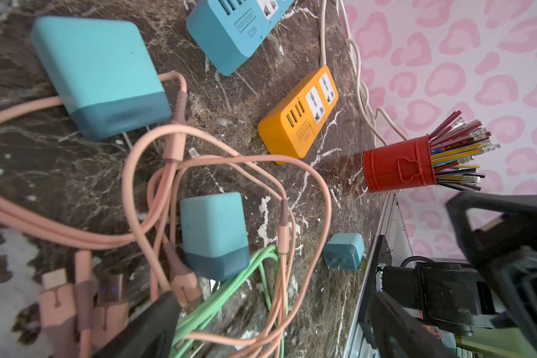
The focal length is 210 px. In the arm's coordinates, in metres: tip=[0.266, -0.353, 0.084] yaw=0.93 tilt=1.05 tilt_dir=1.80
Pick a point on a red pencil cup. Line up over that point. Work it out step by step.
Red pencil cup: pixel (396, 165)
Spot straight below the gripper: (222, 288)
Offset right in the image ~ 0.361 m
Offset up in the image ~ 0.157 m
Image right, in the arm's axes = (cos(yaw), sin(yaw)) = (cos(0.93), sin(0.93)) = (0.598, 0.802)
Image up, in the arm's axes = (-sin(yaw), cos(yaw)) = (-0.802, 0.598)
Move = offset right * image right + offset up * image up = 0.361 * (0.598, 0.802) + 0.157 * (-0.802, 0.598) = (0.090, 0.383) m
Goal = tip + move = (0.266, -0.353) + (0.090, 0.383) = (0.356, 0.030) m
Length of the move = sqrt(0.090**2 + 0.383**2) = 0.393 m
Lined up already (within 0.02 m)? 0.393 >= 0.02, so no
